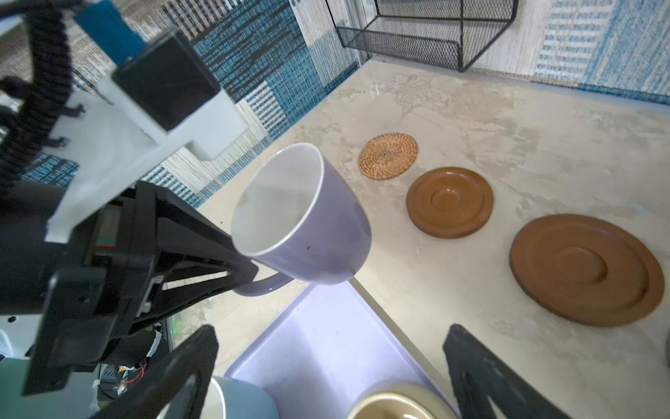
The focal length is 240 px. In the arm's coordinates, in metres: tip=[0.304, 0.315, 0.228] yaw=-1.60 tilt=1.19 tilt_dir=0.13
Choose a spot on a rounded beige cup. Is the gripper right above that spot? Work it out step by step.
Rounded beige cup: pixel (394, 400)
Where the gripper would land: (404, 386)
Error right in the picture ~ 0.003 m
Error up in the picture ~ -0.014 m
Picture right, in the arm's axes = (cos(yaw), sin(yaw)) = (cos(-1.60), sin(-1.60)) = (-0.029, -1.000)
Picture up, in the arm's axes = (-sin(yaw), cos(yaw)) = (1.000, -0.029)
Move = error right * picture right + error up * picture up = 0.003 * (-0.029, -1.000) + (-0.014) * (1.000, -0.029) = (-0.014, -0.003) m
New position = tip + move = (0.304, 0.315) + (-0.014, -0.003) = (0.290, 0.312) m
Distance to move = sqrt((-0.014)**2 + (-0.003)**2) = 0.014 m
Lined up (within 0.02 m)? 0.014 < 0.02, so yes
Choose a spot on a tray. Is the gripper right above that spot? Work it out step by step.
Tray: pixel (329, 350)
Where the gripper would land: (404, 386)
Error right in the picture ~ -0.083 m
Error up in the picture ~ 0.038 m
Picture right, in the arm's axes = (cos(yaw), sin(yaw)) = (cos(-1.60), sin(-1.60)) = (-0.029, -1.000)
Picture up, in the arm's axes = (-sin(yaw), cos(yaw)) = (1.000, -0.029)
Move = error right * picture right + error up * picture up = -0.083 * (-0.029, -1.000) + 0.038 * (1.000, -0.029) = (0.040, 0.082) m
New position = tip + move = (0.304, 0.315) + (0.040, 0.082) = (0.344, 0.397) m
Distance to move = sqrt(0.040**2 + 0.082**2) = 0.091 m
Lined up (within 0.02 m)? 0.091 >= 0.02, so no
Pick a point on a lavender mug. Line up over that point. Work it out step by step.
Lavender mug: pixel (301, 224)
Where the gripper would land: (404, 386)
Error right in the picture ~ -0.017 m
Error up in the picture ~ 0.059 m
Picture right, in the arm's axes = (cos(yaw), sin(yaw)) = (cos(-1.60), sin(-1.60)) = (-0.029, -1.000)
Picture up, in the arm's axes = (-sin(yaw), cos(yaw)) = (1.000, -0.029)
Move = error right * picture right + error up * picture up = -0.017 * (-0.029, -1.000) + 0.059 * (1.000, -0.029) = (0.059, 0.015) m
New position = tip + move = (0.304, 0.315) + (0.059, 0.015) = (0.363, 0.330) m
Distance to move = sqrt(0.059**2 + 0.015**2) = 0.061 m
Lined up already (within 0.02 m)? 0.061 >= 0.02, so no
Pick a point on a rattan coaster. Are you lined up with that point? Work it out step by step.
Rattan coaster: pixel (387, 156)
Where the gripper would land: (404, 386)
Error right in the picture ~ 0.038 m, after correcting for the viewing angle (in raw pixels, the point is left of the landing spot)
Error up in the picture ~ 0.316 m
Picture right, in the arm's axes = (cos(yaw), sin(yaw)) = (cos(-1.60), sin(-1.60)) = (-0.029, -1.000)
Picture up, in the arm's axes = (-sin(yaw), cos(yaw)) = (1.000, -0.029)
Move = error right * picture right + error up * picture up = 0.038 * (-0.029, -1.000) + 0.316 * (1.000, -0.029) = (0.315, -0.047) m
New position = tip + move = (0.304, 0.315) + (0.315, -0.047) = (0.619, 0.268) m
Distance to move = sqrt(0.315**2 + (-0.047)**2) = 0.318 m
Lined up (within 0.02 m)? 0.318 >= 0.02, so no
